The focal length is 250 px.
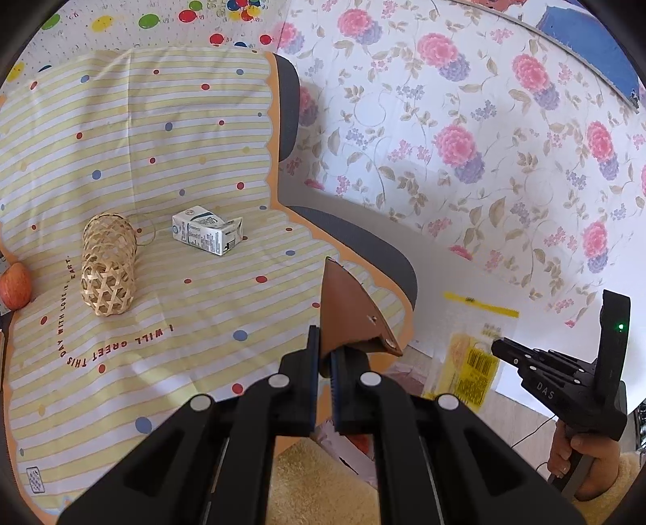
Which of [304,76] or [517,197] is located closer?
[517,197]

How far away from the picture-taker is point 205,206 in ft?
1.357

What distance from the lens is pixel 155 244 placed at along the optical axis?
329 millimetres

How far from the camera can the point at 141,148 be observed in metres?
0.267

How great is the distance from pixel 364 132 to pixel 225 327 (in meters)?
0.621

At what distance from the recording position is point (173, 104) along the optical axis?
275 mm

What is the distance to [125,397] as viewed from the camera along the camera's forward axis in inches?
5.60

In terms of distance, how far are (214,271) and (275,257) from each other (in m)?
0.095

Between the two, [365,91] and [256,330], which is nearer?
[256,330]

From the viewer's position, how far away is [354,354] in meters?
0.095

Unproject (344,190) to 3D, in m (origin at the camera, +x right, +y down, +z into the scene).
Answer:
(0.067, -0.250, 0.730)

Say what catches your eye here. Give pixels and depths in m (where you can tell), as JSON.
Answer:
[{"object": "brown leather pouch", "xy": [347, 314], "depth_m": 0.118}, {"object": "wrapper", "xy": [472, 363], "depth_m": 0.227}, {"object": "striped cloth", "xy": [170, 307], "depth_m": 0.238}, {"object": "white milk carton", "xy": [207, 236], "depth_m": 0.329}, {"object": "woven bamboo basket", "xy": [107, 268]}, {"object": "apple", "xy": [15, 284]}]

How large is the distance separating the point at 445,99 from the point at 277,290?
600 millimetres

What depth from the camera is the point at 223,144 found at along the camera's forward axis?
0.382m

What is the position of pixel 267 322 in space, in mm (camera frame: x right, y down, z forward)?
(-60, 54, 263)

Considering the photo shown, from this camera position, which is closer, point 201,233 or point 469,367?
point 469,367

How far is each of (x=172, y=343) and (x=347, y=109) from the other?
697 millimetres

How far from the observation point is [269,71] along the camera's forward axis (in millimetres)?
369
